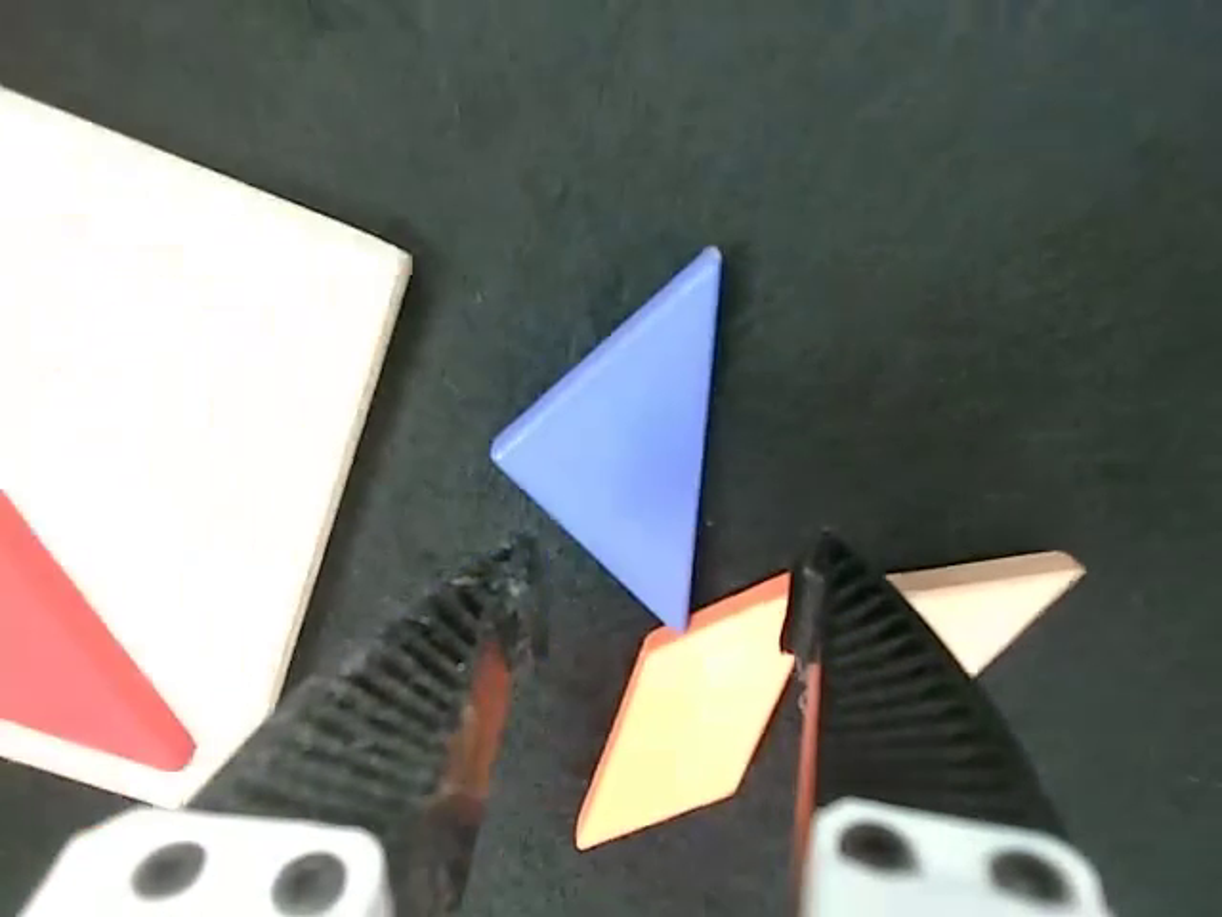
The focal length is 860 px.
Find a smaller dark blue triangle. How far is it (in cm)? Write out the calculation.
Location: (608, 449)
Opposite edges: (514, 420), (704, 439)
Apparent size = sqrt((704 - 514)**2 + (439 - 420)**2) = 191 px
Physical size ~ 3.2 cm
Distance = focal length * physical size / apparent size = 860 * 3.2 / 191 = 14.4 cm
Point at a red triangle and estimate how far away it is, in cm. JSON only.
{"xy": [73, 686], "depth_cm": 16.6}
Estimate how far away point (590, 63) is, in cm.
12.7
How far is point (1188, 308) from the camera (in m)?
0.140
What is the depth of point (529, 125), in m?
0.130
